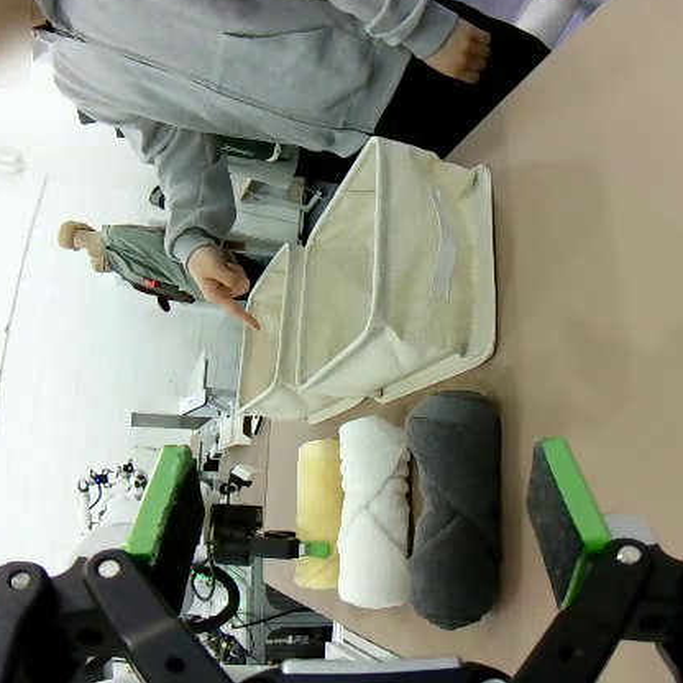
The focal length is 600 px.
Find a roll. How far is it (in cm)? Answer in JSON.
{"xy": [376, 511], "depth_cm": 61.8}
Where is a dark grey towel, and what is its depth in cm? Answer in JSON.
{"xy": [452, 429], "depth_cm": 50.8}
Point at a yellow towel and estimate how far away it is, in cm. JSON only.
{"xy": [317, 455], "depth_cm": 82.3}
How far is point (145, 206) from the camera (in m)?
6.380
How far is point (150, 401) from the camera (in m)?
5.310
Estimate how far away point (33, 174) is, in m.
5.799
